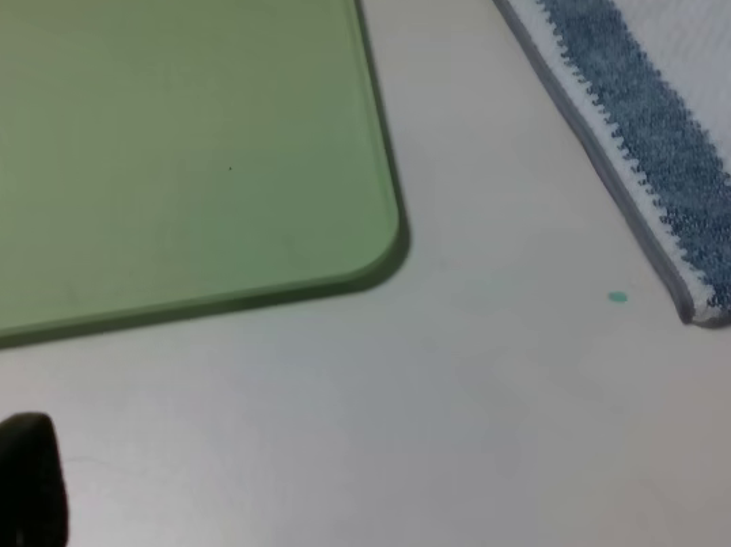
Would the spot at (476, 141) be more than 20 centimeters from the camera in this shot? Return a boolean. True
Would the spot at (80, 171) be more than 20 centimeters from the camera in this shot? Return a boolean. True
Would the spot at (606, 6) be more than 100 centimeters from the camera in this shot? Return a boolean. False
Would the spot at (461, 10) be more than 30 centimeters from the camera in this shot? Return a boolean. True
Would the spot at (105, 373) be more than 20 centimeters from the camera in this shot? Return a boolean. True
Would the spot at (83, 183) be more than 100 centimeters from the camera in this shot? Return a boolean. False
